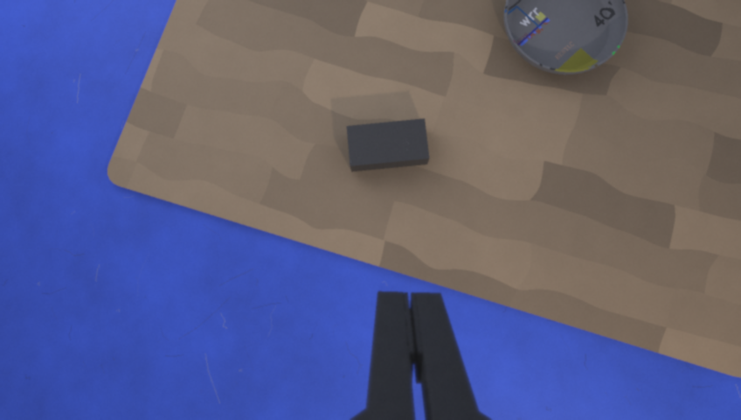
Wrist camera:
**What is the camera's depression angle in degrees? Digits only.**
80

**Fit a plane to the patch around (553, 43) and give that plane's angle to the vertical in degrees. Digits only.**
90

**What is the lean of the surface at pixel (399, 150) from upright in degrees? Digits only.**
90

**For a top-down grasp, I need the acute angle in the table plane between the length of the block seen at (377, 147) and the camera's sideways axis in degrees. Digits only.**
5

